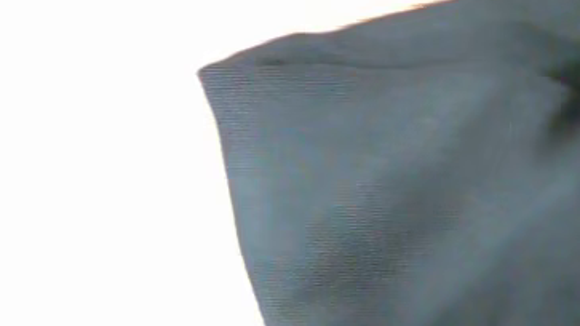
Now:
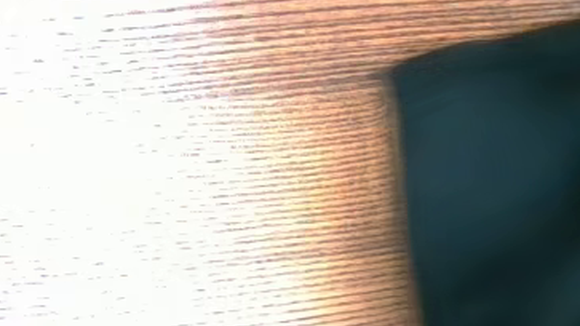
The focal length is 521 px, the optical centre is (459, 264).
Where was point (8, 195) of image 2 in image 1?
out of view
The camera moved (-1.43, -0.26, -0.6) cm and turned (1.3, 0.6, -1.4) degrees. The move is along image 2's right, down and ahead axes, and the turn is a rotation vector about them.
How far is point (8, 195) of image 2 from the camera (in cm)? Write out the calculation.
Match in image 1: out of view, so can't triangulate
Depth by eye ≈ 14.6 cm
